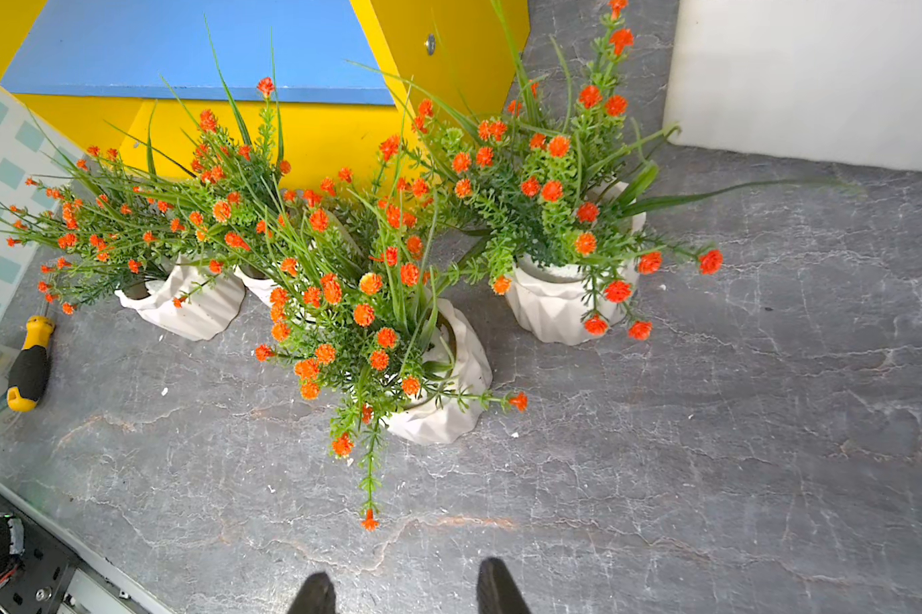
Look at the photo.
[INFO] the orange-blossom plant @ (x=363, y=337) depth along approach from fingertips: 0.137 m
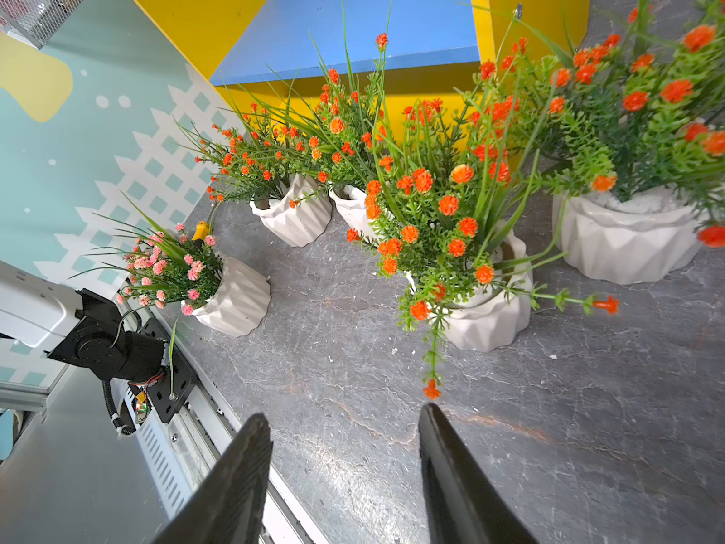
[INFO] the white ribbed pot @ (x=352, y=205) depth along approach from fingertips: 0.241 m
